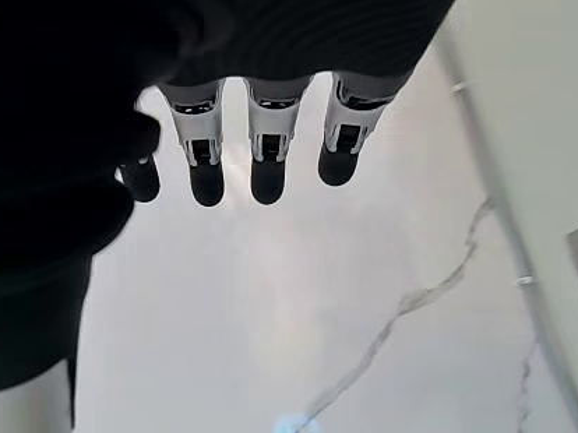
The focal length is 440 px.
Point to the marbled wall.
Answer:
(360, 359)

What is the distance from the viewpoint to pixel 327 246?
496 millimetres

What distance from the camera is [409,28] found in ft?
0.309

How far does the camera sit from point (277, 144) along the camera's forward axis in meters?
0.182

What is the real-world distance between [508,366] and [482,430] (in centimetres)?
6.8

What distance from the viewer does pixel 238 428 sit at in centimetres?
42.2

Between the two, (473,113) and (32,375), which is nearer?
(32,375)

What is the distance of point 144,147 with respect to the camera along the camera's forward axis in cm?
6.6

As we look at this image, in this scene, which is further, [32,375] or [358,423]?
[358,423]

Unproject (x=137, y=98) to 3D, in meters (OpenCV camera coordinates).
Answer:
(-0.023, -0.018, 0.065)

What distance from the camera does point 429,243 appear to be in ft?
1.645

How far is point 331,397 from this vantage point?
44.0 centimetres

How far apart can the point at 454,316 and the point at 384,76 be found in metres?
0.410

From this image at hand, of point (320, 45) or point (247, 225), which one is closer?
point (320, 45)

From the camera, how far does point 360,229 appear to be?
19.88 inches

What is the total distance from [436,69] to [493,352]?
0.324 meters

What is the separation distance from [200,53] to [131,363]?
43.0cm

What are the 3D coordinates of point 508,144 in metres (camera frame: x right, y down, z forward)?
(0.240, -0.077, 0.537)
